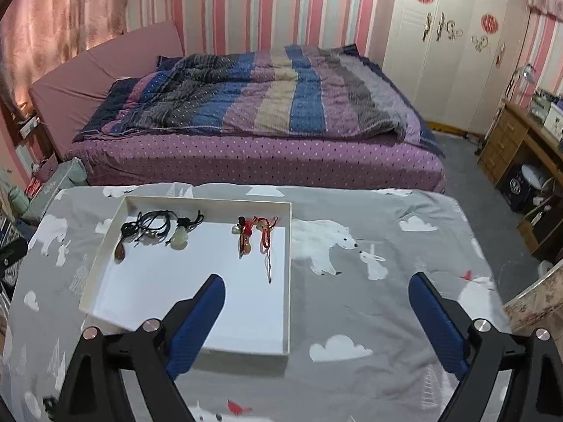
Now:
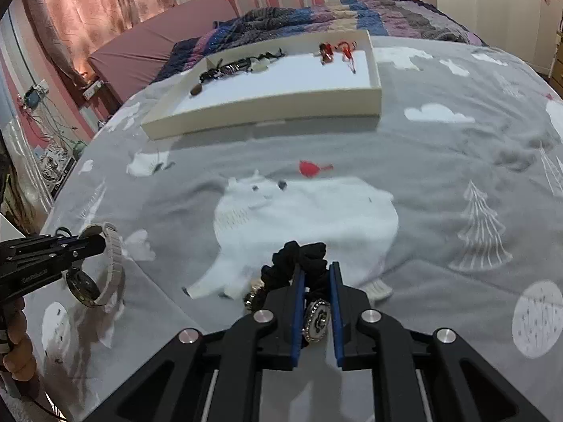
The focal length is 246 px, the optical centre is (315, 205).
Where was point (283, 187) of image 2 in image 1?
[220, 420]
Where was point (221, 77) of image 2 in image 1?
[141, 239]
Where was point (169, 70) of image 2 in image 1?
[103, 116]
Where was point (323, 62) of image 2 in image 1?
[241, 252]
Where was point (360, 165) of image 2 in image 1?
[271, 409]
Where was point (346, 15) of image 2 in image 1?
[286, 77]
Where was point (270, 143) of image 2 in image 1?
[201, 376]
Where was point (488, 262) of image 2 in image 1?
out of view
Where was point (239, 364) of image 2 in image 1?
on the gripper
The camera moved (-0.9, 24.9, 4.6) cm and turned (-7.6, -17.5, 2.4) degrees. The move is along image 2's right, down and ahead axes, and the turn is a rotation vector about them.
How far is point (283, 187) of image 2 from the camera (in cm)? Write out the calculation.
Same point in image 1: (220, 420)
Lens distortion: too large to triangulate
Depth by eye ≈ 20.3 cm
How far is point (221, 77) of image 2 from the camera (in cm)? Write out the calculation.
Same point in image 1: (141, 239)
Lens distortion: too large to triangulate
Depth by eye ≈ 38.5 cm
